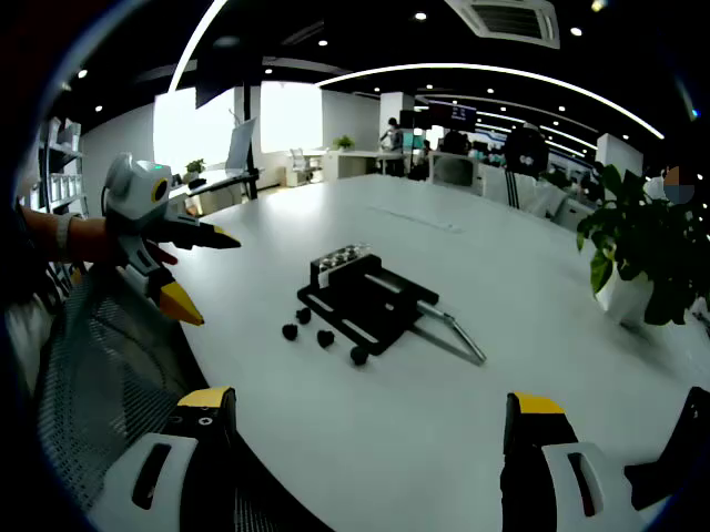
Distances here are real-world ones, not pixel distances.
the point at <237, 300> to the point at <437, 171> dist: 225.2 cm
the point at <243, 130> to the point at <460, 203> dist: 103.4 cm
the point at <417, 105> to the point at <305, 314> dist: 656.0 cm
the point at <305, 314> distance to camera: 28.3 cm
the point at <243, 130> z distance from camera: 83.3 cm
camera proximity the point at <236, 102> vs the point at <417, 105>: the point at <236, 102>
